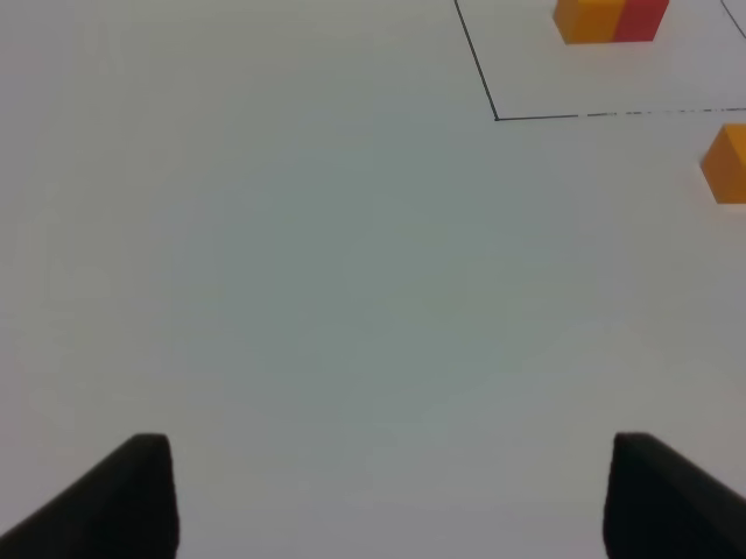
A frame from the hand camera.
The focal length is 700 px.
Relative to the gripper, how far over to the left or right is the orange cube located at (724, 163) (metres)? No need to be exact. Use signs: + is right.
+0.23
